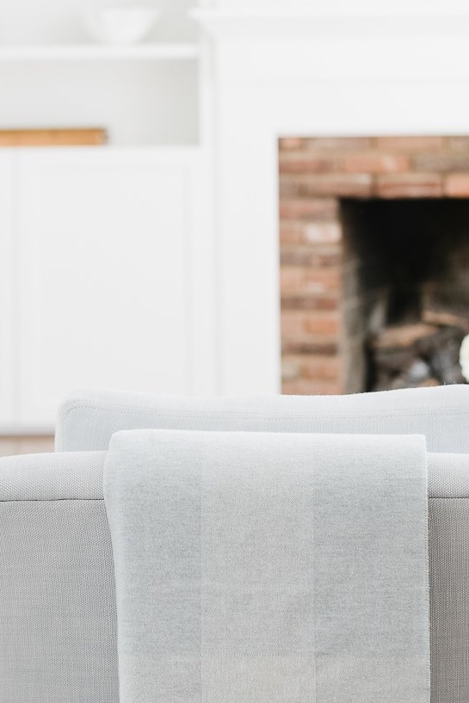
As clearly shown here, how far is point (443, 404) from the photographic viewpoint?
1.70 m

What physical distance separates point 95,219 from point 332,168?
851 millimetres

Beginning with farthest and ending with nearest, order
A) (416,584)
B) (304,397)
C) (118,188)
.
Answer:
1. (118,188)
2. (304,397)
3. (416,584)

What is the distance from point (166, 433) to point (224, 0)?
14.5 feet

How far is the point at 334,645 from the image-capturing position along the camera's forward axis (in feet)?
4.57

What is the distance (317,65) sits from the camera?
5692mm

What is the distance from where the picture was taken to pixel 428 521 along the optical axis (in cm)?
143

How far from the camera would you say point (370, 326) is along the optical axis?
6.16 m

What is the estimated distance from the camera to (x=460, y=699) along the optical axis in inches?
57.6

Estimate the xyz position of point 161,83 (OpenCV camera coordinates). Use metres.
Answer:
(-0.27, -0.99, 6.06)

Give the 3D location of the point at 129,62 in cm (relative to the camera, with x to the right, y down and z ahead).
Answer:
(-39, -107, 606)

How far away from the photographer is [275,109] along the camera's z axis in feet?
18.8

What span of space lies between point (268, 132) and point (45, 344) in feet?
3.55

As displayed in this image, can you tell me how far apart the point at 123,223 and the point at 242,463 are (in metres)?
4.39

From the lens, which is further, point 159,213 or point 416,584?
point 159,213

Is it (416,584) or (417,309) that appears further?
(417,309)

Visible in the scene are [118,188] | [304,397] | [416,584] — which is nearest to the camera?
[416,584]

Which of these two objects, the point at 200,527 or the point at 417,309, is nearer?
the point at 200,527

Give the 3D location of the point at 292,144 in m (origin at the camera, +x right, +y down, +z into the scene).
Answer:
(0.20, -0.72, 5.73)

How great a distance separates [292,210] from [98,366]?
2.88ft

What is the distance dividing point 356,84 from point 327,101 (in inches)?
4.6

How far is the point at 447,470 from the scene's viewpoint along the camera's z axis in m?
1.45

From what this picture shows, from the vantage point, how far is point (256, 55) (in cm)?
570
